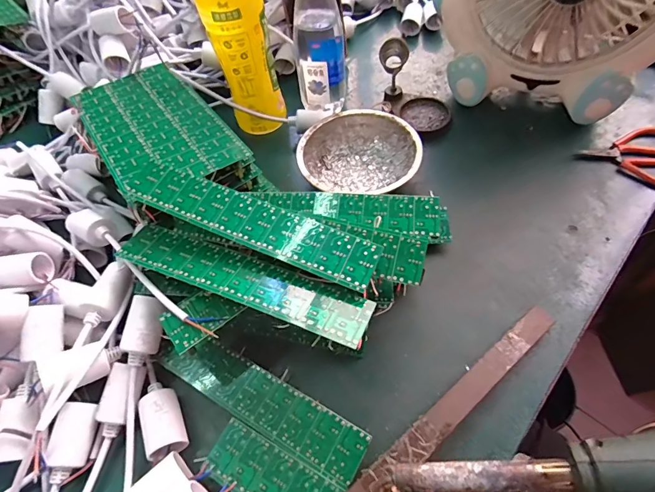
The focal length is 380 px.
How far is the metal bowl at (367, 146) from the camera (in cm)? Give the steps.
Opposite edges: (295, 151), (422, 151)
True size ≈ 13.8 cm
Apparent size = 422 - 295 = 127 px
Distance from the camera = focal length · true size / apparent size = 380 · 13.8 / 127 = 41.3 cm
